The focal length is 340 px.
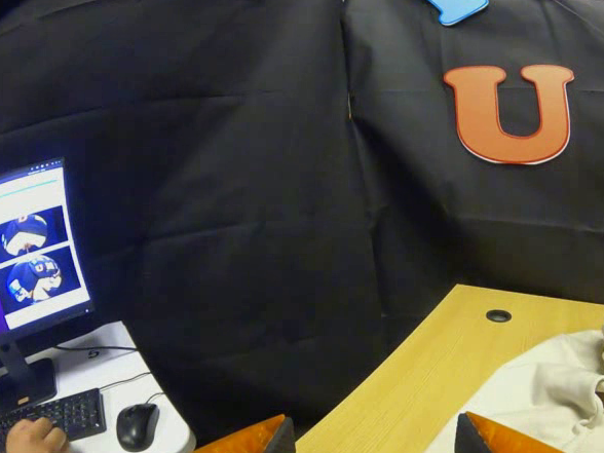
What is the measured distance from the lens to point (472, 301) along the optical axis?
62.1cm

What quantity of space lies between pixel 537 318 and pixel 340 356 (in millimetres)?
571

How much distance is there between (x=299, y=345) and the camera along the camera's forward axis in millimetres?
817

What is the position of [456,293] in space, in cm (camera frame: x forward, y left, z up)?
(67.7, -35.2, -16.8)

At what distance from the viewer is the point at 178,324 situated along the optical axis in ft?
2.238

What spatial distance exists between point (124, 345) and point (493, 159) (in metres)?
0.918

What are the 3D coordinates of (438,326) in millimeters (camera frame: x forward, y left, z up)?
(546, -251, -208)

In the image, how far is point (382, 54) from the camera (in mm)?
784

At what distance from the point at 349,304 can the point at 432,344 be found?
0.402 m

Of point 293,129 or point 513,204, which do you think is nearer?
point 513,204

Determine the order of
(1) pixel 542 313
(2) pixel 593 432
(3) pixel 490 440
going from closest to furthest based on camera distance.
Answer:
1. (3) pixel 490 440
2. (2) pixel 593 432
3. (1) pixel 542 313

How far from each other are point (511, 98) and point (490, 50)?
0.159 m

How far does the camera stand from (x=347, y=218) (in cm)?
85.8

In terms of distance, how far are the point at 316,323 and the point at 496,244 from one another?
51.6 centimetres

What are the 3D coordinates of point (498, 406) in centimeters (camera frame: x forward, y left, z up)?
(28.7, -23.1, -24.3)

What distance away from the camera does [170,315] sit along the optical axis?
26.50 inches

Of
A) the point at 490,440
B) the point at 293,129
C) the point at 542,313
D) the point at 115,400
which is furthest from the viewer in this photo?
the point at 293,129

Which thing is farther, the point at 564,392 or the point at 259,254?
the point at 259,254

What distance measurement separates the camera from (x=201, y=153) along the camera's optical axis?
68.6 cm

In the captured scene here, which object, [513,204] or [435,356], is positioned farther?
[513,204]

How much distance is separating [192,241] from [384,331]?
0.642 m

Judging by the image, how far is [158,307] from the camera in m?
0.663

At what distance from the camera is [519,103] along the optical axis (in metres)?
0.592
